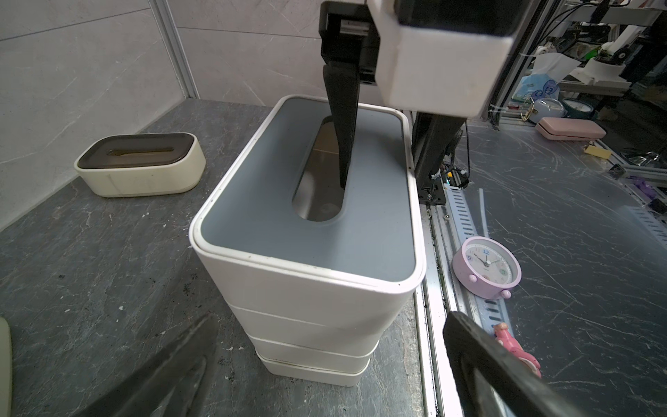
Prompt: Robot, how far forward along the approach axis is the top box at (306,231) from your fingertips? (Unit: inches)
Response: 1.5

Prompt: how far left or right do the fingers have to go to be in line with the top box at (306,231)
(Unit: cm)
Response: 1.3 to the left

